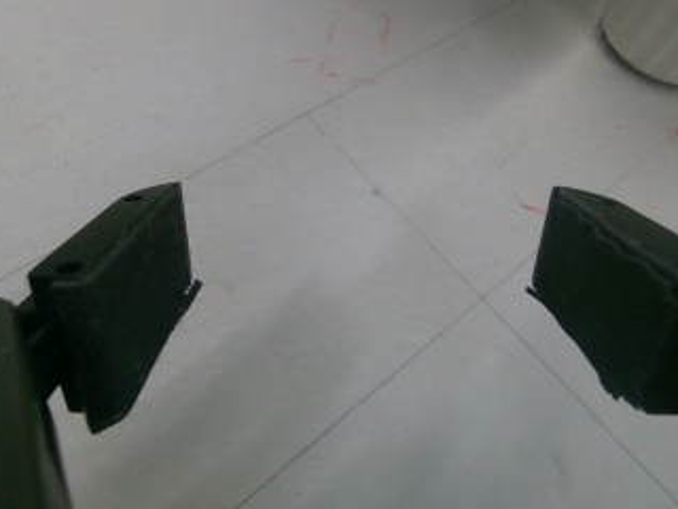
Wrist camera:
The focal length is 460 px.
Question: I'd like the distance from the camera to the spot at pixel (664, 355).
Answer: Roughly 68 mm

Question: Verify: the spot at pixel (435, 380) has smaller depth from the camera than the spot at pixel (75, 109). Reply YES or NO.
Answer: YES

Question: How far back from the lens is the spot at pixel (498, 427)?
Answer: Roughly 129 mm

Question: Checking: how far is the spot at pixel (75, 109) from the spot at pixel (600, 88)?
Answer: Roughly 210 mm

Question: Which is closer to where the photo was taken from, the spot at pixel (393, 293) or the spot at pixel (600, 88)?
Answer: The spot at pixel (393, 293)

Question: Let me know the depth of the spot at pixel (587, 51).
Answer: Roughly 205 mm

